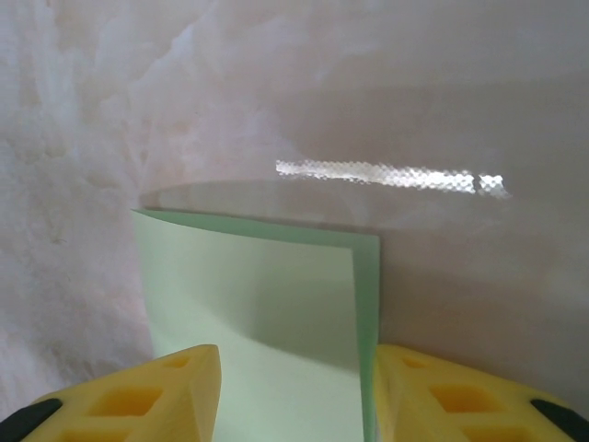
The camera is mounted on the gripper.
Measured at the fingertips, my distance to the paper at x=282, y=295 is 2 cm.
